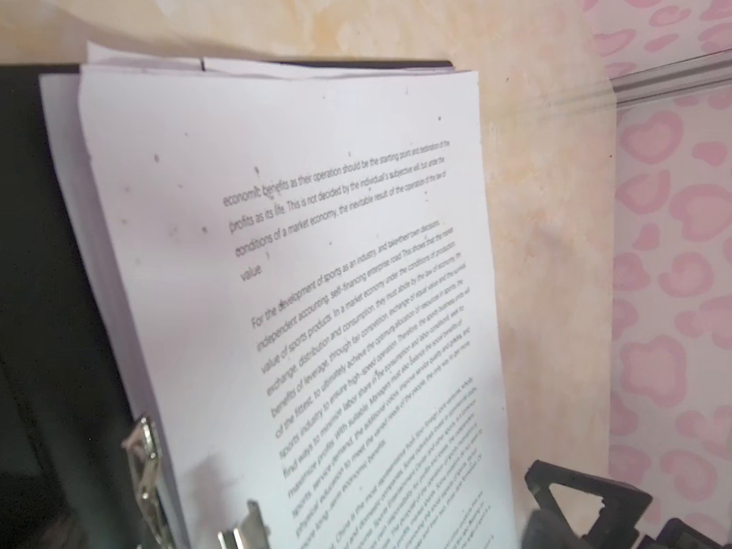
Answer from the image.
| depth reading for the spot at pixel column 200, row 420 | 4.5 inches |
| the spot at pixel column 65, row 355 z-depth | 3.4 inches |
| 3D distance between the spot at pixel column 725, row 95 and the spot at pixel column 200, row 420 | 32.1 inches |
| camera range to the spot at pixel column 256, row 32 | 5.4 inches |
